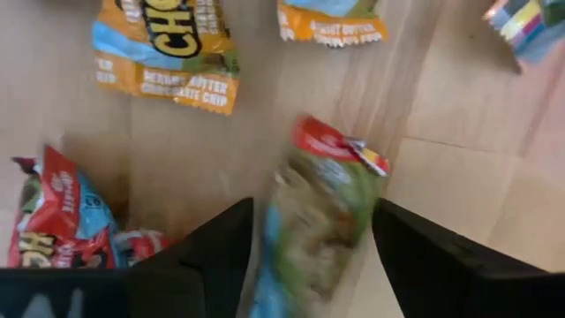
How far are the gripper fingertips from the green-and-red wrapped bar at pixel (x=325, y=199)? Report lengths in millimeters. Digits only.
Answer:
17
